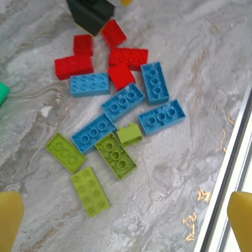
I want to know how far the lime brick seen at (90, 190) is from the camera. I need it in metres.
It's about 0.287 metres away.
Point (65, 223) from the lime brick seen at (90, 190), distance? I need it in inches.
I get 2.5 inches.
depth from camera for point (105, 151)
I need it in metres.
Maybe 0.304 metres.
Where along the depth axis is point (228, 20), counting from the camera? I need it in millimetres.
The depth is 364 millimetres.
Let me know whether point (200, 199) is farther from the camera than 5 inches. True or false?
true
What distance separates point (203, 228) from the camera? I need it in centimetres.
It's about 27.8 centimetres away.
